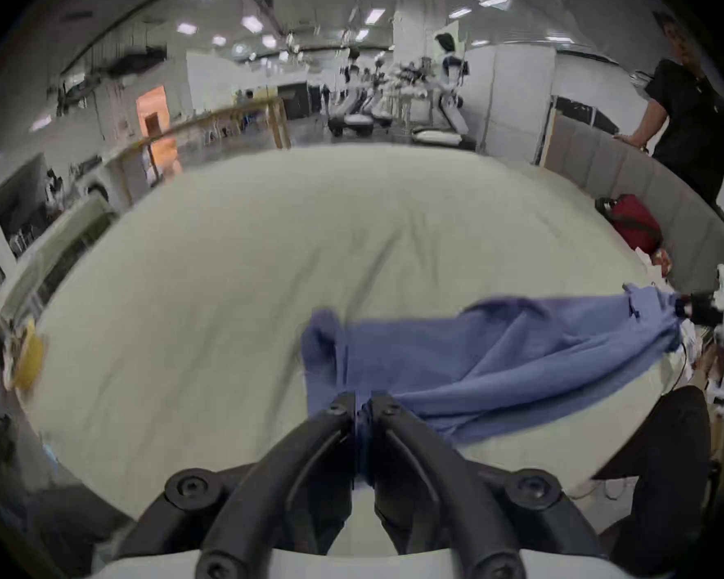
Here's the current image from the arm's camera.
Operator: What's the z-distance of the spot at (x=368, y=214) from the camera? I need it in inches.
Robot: It's 15.3 inches away.
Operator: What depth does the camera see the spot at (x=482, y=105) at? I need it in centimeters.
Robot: It's 236.5 centimeters away.
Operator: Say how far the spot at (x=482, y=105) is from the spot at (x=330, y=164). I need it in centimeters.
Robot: Roughly 341.1 centimeters in a straight line.
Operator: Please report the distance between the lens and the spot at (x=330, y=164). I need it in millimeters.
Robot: That's 633 millimeters.
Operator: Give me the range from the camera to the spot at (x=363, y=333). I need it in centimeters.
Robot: Depth: 21.9 centimeters.
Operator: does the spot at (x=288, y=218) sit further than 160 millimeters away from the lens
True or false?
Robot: True
